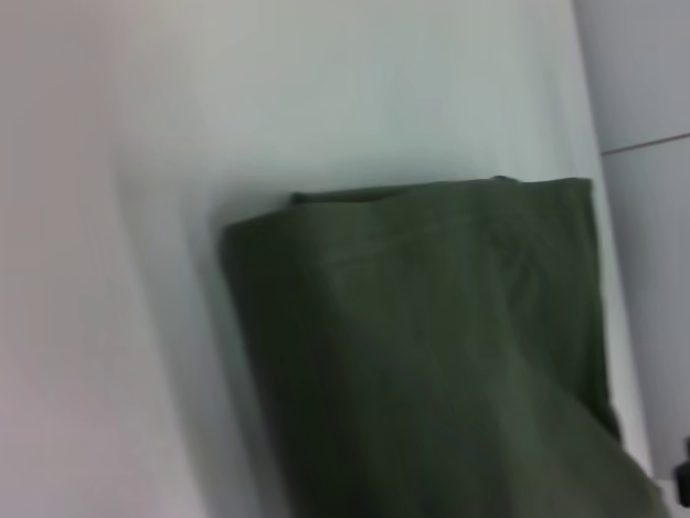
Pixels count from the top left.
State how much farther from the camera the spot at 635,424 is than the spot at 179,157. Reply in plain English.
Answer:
By about 51.4 cm.
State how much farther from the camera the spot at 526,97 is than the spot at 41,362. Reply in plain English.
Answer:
By about 39.4 cm.
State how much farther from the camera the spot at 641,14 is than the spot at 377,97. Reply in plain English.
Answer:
By about 44.3 cm.
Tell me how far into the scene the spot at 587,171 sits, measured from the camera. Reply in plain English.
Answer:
The depth is 71.0 cm.
